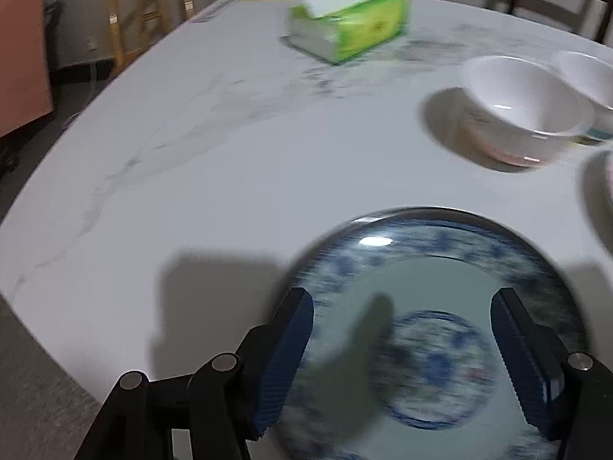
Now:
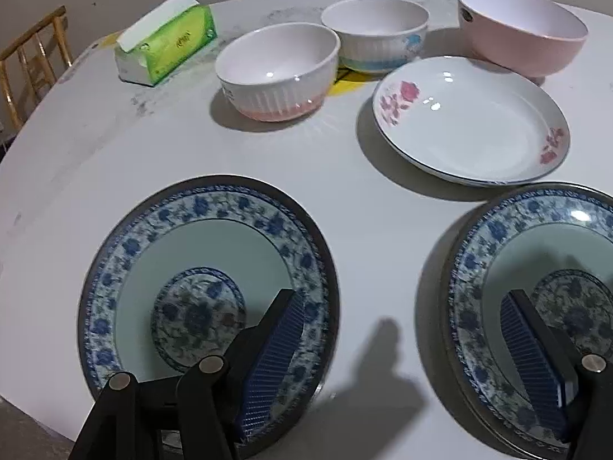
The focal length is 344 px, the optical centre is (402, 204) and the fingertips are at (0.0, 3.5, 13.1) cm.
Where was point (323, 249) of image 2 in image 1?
[585, 322]
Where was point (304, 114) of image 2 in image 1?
[538, 165]
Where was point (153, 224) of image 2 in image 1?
[378, 246]
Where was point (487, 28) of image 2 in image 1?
out of view
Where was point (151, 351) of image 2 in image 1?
[366, 397]
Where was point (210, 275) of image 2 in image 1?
[453, 323]
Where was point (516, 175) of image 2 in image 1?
out of view
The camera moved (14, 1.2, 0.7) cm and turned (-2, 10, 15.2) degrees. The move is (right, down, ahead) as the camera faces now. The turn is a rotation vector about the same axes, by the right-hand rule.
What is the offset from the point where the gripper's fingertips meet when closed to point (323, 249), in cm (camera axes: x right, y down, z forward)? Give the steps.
Match in image 1: (585, 322)
Lens distortion: too large to triangulate
Depth by eye ≈ 20.0 cm
Right of the camera = (x - centre x) × depth / focal length = (323 - 402) × 20.0 / 344 = -4.6 cm
Down from the camera = (y - centre y) × depth / focal length = (249 - 204) × 20.0 / 344 = 2.6 cm
From the fingertips = (right, down, depth) - fingertips = (-4.6, 2.6, 20.0) - (0.0, 3.5, 13.1) = (-4.6, -0.9, 6.9) cm
Between the fingers? no
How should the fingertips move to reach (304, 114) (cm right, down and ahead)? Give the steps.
Match in image 1: (538, 165)
Lens distortion: too large to triangulate
Depth by eye ≈ 28.6 cm
Right of the camera ≈ -8.6 cm
Down from the camera ≈ -7.9 cm
From the fingertips = (right, down, depth) - fingertips = (-8.6, -7.9, 28.6) - (0.0, 3.5, 13.1) = (-8.6, -11.4, 15.5) cm
Between the fingers? no
